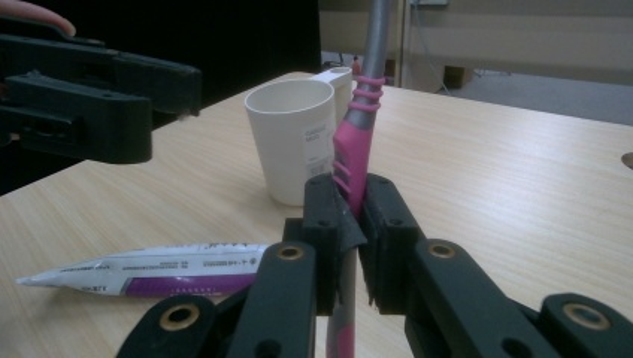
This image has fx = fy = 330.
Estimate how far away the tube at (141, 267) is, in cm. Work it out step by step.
True size ≈ 3.1 cm
Endpoints: (141, 249), (142, 296)
Size in the image = sqrt((142 - 141)^2 + (296 - 249)^2) = 47 px
Distance = focal length * true size / size in the image = 330 * 3.1 / 47 = 21.8 cm
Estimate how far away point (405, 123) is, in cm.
41.6
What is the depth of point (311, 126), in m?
0.248
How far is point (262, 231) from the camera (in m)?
0.273
